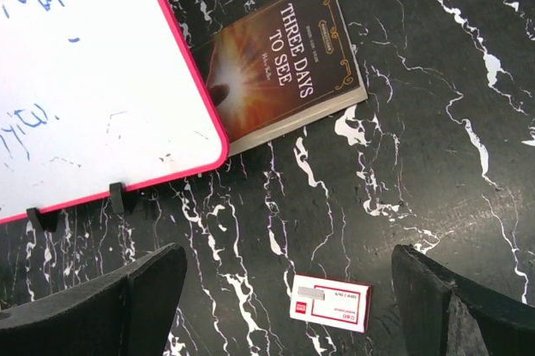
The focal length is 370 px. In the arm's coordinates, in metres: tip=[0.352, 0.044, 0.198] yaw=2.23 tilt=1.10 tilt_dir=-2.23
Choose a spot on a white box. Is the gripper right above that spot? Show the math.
White box: at (330, 301)
Spot straight below the gripper: (388, 261)
Offset right in the picture: about -0.049 m
Offset up in the picture: about -0.033 m
Picture right, in the arm's axes = (cos(yaw), sin(yaw)) = (cos(2.23), sin(2.23)) = (-0.612, 0.790)
Picture up, in the arm's axes = (-sin(yaw), cos(yaw)) = (-0.790, -0.612)
Move = offset right * picture right + offset up * picture up = -0.049 * (-0.612, 0.790) + (-0.033) * (-0.790, -0.612) = (0.056, -0.019) m
Goal = tip + move = (0.352, 0.044) + (0.056, -0.019) = (0.408, 0.025) m
Distance to move = sqrt(0.056^2 + (-0.019)^2) = 0.059 m
Lined up (within 0.02 m)? 0.059 >= 0.02, so no
